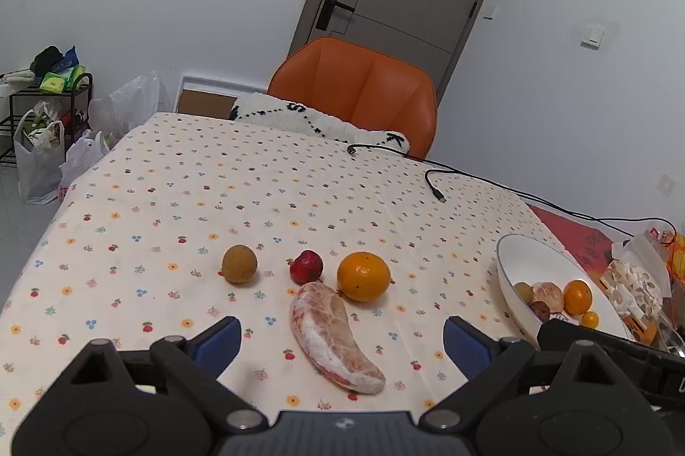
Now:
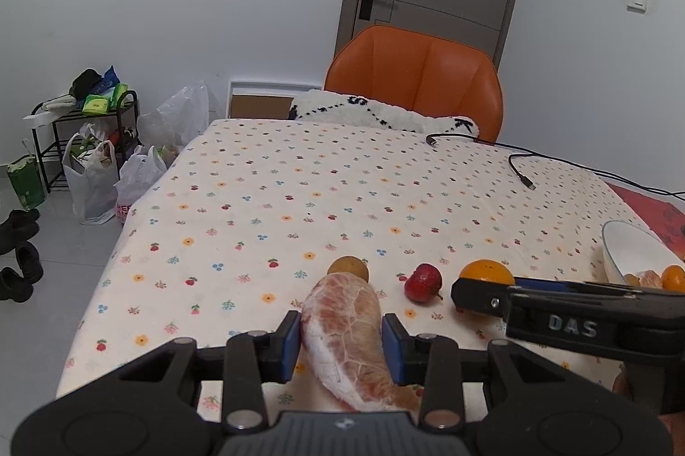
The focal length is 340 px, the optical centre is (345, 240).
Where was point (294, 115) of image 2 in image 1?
[234, 116]
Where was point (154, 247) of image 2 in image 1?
[87, 217]
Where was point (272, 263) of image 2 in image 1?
[181, 239]
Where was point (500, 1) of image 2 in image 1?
[457, 26]
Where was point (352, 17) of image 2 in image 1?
[309, 26]
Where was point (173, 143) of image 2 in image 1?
[120, 130]
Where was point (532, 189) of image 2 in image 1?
[442, 202]
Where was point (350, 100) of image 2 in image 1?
[289, 106]
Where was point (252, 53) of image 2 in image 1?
[208, 50]
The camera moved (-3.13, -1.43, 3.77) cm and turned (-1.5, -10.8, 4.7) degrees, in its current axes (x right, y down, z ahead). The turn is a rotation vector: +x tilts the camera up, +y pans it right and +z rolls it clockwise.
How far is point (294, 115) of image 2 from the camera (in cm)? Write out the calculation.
Same point in image 1: (234, 116)
Lens distortion: too large to triangulate
Depth by eye ≈ 80.0 cm
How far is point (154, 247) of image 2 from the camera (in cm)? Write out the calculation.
Same point in image 1: (87, 217)
Lens distortion: too large to triangulate
Depth by eye ≈ 21.8 cm
